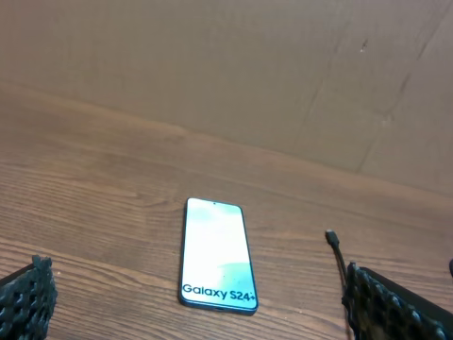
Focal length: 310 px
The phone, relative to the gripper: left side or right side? right
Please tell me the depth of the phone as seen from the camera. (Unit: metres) about 0.306 meters
